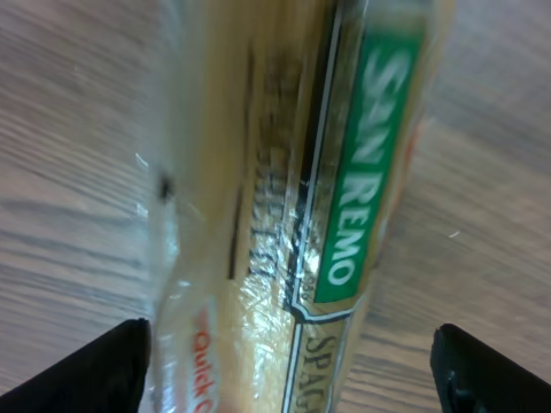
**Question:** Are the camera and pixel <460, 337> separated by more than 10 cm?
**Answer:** no

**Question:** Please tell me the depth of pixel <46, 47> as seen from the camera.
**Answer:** It's about 12.4 cm away.

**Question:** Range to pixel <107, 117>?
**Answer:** I'd estimate 13.2 cm.

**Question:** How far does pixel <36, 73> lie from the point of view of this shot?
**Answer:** The depth is 12.8 cm.

